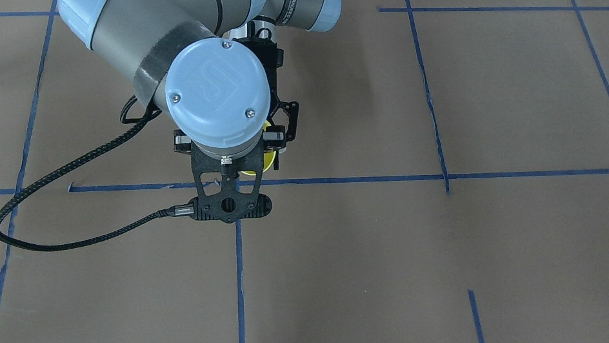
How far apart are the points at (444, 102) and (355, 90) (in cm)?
18.8
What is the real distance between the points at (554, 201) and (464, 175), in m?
0.173
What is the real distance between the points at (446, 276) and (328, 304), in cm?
21.7
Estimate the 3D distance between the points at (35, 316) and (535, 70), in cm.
108.2
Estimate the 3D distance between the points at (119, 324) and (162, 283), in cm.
9.1
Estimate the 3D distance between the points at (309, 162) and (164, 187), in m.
0.275
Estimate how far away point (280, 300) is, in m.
0.754
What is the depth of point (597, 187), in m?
0.859
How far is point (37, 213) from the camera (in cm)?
79.6
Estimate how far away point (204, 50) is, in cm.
31.7
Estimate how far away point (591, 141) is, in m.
0.902
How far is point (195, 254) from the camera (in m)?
0.780
